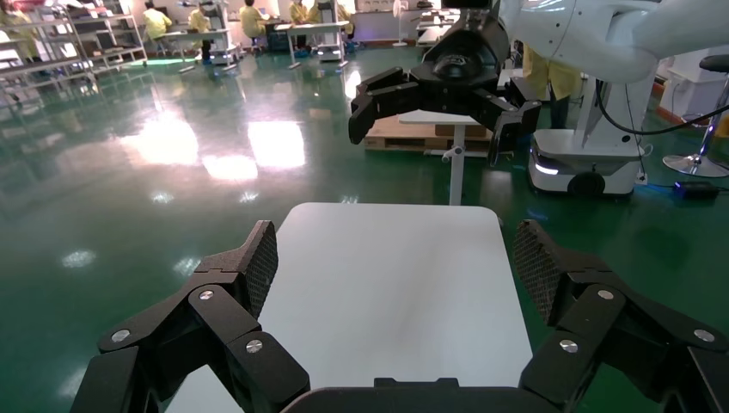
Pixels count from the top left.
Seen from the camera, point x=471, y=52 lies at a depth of 32.0 cm.
